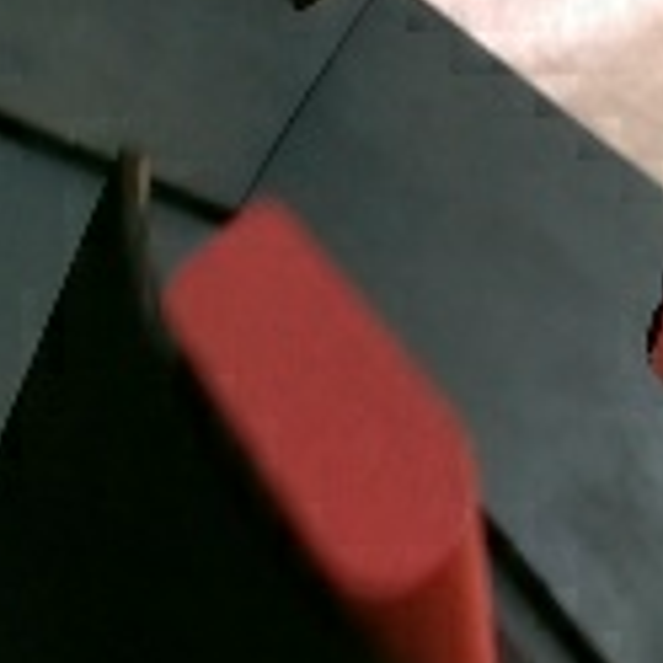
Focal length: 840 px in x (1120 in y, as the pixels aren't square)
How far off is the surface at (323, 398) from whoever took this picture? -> 129 millimeters.
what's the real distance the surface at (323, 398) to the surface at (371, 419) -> 8 millimeters.
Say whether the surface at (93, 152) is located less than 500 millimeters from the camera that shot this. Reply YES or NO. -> YES.
